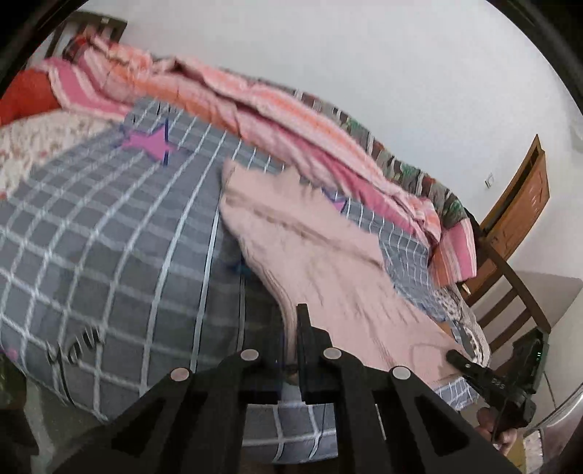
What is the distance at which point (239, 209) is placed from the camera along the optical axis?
340 millimetres

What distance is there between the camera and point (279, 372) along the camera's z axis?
0.076 m

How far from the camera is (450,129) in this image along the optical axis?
70.4cm

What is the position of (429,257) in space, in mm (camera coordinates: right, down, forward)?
(568, 15, 780)

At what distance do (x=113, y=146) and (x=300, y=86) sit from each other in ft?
2.117

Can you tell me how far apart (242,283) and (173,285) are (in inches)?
2.92

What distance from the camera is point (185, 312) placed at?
0.181 m

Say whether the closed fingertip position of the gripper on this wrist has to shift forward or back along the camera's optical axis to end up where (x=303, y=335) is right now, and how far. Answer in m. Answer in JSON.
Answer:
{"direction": "back", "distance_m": 0.032}

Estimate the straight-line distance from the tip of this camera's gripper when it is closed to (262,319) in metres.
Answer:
0.096

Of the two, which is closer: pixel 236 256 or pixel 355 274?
pixel 236 256

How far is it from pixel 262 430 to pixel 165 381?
155mm

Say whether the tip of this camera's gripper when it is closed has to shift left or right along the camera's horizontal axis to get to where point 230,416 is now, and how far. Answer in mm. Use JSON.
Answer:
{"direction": "left", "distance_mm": 17}

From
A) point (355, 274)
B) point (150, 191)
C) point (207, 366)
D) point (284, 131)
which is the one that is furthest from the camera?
point (284, 131)

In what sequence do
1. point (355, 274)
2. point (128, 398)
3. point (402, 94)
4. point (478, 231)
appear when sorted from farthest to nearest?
point (478, 231)
point (402, 94)
point (355, 274)
point (128, 398)

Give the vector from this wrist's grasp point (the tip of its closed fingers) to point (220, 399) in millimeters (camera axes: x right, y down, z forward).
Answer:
(-22, 12, -72)

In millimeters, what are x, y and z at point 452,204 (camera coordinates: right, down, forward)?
(669, -201, 727)

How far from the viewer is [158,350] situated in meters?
0.148

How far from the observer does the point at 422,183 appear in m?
0.759

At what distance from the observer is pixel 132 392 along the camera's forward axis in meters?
0.111

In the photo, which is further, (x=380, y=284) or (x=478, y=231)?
(x=478, y=231)

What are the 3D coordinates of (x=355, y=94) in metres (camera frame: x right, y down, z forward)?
(0.245, -0.589, 0.651)

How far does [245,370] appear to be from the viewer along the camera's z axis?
2.90 inches

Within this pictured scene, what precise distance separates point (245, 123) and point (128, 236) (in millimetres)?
442

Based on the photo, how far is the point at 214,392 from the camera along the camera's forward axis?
60mm

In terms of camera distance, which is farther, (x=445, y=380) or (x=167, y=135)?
(x=167, y=135)

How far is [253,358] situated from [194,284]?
14.7cm

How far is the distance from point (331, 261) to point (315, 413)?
0.784ft
